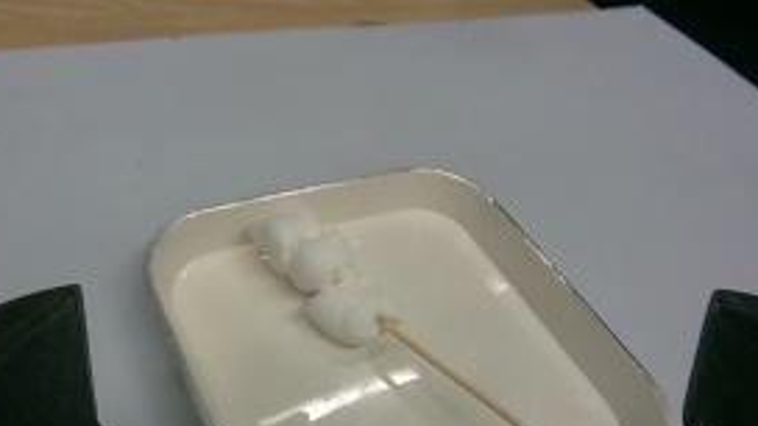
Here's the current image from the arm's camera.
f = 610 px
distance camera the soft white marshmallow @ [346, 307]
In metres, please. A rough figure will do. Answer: 0.21
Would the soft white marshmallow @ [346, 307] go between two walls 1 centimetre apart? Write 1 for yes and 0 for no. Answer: 0
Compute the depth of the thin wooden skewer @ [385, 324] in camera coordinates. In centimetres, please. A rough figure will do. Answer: 22
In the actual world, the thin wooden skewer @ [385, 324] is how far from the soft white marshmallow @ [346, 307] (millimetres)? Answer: 15
